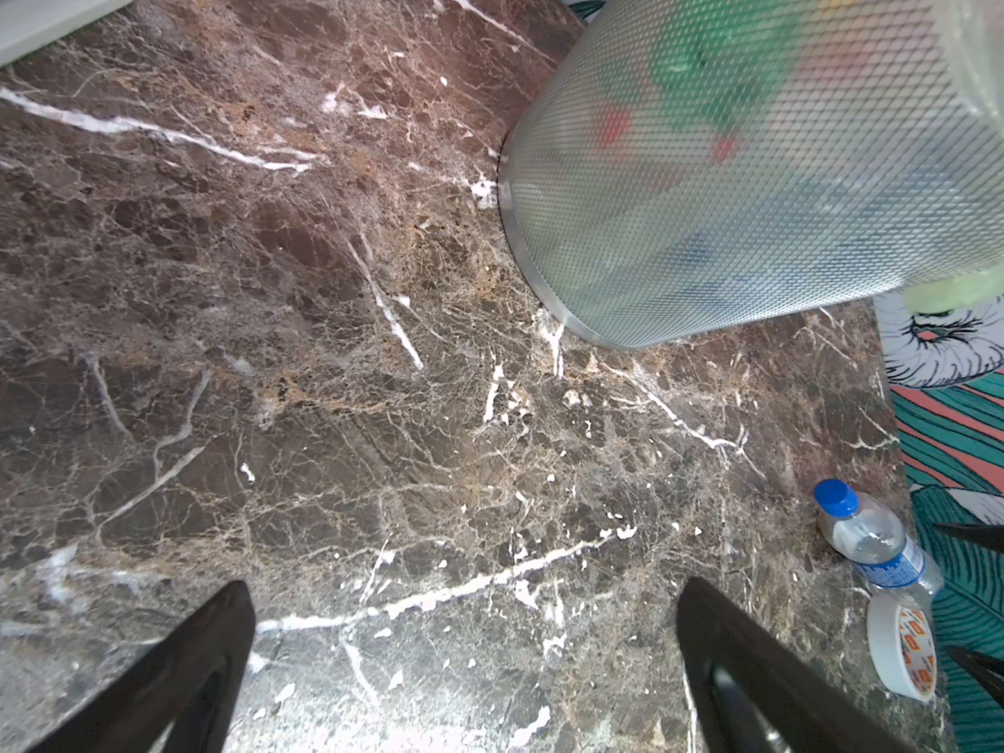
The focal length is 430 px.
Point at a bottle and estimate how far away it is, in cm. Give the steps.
Pixel: (860, 527)
Edges: (817, 485), (933, 599)
Size in the image = √((933 − 817)² + (599 − 485)²) = 163 px
True size ≈ 15.4 cm
Distance from the camera = focal length × true size / size in the image = 430 × 15.4 / 163 = 40.6 cm
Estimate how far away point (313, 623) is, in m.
0.211
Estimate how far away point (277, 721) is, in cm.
19.6
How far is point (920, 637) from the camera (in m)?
0.482
